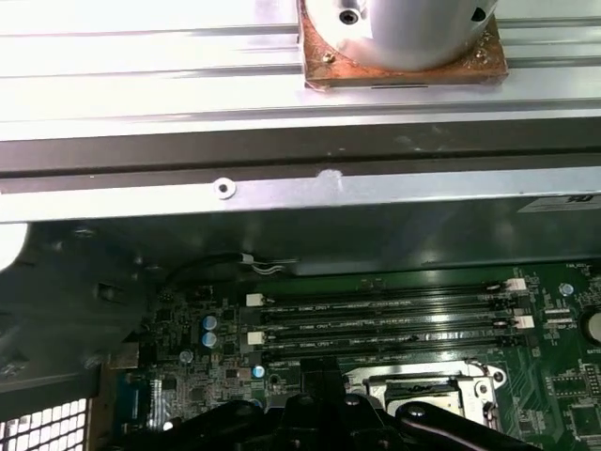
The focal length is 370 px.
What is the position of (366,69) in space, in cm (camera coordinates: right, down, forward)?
(5.2, -12.1, 28.1)

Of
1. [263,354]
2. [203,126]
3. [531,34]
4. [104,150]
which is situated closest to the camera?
[104,150]

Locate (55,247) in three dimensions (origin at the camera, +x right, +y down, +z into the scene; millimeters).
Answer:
(-70, 5, 107)

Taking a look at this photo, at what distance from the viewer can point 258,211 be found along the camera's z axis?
3.15 inches

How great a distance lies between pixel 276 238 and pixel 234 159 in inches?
2.99

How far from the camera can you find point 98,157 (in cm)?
8.0

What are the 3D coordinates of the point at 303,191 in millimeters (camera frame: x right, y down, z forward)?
(1, -8, 80)

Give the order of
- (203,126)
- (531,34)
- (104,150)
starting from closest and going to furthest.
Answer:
(104,150) → (203,126) → (531,34)

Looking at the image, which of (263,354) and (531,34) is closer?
(263,354)

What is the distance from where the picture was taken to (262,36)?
29.8 centimetres

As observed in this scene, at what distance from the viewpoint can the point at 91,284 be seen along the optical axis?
12.8 centimetres

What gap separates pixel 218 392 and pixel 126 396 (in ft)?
0.157

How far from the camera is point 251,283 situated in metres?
0.222

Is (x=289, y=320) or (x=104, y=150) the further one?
(x=289, y=320)

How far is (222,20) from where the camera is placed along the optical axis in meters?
0.301

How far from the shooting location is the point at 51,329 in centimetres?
11.4

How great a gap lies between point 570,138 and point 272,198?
0.224 ft

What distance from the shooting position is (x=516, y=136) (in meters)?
0.083

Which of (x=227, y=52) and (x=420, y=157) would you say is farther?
(x=227, y=52)

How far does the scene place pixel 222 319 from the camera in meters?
0.217

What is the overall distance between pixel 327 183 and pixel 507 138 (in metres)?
0.042

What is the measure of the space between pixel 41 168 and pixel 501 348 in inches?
9.22

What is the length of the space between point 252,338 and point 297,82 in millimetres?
194
